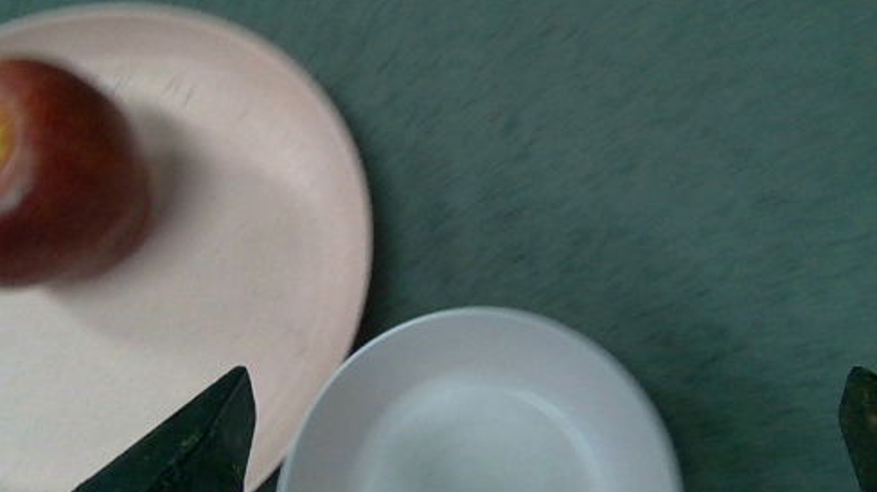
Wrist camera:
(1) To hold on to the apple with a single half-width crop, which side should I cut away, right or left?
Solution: right
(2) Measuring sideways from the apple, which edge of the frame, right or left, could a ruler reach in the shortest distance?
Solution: left
